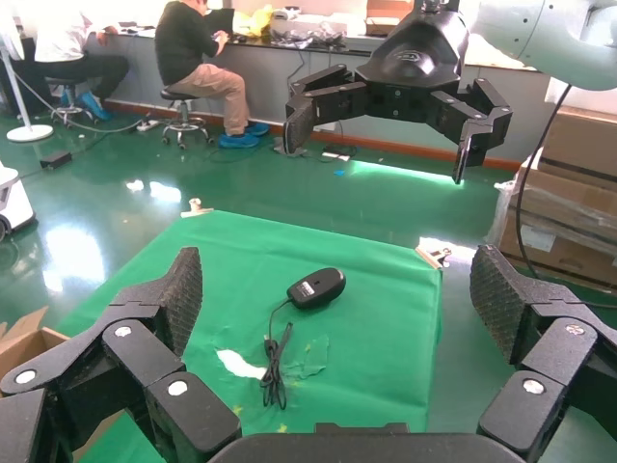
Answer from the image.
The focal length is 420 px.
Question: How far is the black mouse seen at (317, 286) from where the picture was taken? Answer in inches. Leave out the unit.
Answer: 29.0

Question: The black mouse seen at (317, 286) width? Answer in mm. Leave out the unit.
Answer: 62

